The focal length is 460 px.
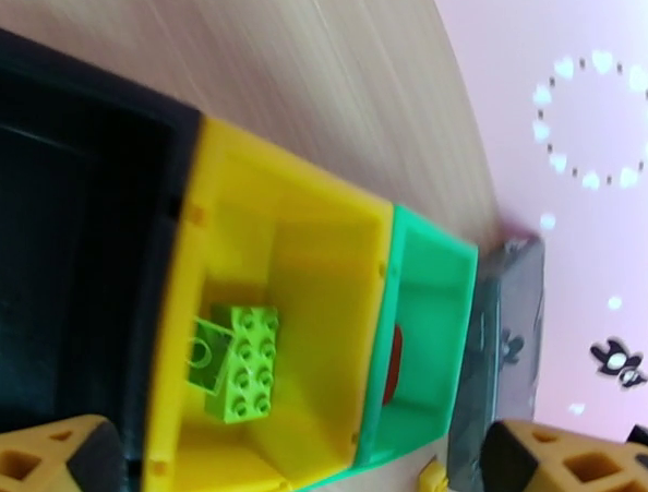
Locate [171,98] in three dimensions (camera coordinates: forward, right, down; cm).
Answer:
(13.8, -4.9, -4.7)

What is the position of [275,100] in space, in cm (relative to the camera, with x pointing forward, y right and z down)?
(27.8, -3.0, -9.1)

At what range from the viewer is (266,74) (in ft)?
0.888

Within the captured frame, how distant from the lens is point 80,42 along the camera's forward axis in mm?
179

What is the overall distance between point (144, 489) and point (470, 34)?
1.650ft

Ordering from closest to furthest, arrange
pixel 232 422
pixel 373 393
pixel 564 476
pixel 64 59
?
pixel 564 476
pixel 64 59
pixel 373 393
pixel 232 422

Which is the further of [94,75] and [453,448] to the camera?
[453,448]

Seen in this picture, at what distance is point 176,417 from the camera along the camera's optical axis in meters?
0.143

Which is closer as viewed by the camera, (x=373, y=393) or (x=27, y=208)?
(x=27, y=208)

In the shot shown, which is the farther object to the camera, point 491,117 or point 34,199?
point 491,117

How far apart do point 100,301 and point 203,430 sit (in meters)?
0.120

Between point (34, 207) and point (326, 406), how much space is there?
17.2 centimetres

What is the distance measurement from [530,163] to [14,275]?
1.761ft

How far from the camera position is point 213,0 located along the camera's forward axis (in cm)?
23.5

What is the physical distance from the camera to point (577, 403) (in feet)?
2.435

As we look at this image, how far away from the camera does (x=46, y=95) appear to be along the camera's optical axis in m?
0.118

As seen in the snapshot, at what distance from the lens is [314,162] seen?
307 millimetres

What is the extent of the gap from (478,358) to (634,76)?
13.65 inches

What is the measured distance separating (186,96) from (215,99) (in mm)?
20

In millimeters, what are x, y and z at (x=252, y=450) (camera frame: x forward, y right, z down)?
(254, -41, 123)

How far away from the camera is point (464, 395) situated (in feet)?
1.561

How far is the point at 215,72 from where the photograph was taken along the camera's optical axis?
0.792 ft

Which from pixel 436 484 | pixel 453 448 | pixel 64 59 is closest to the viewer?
pixel 64 59
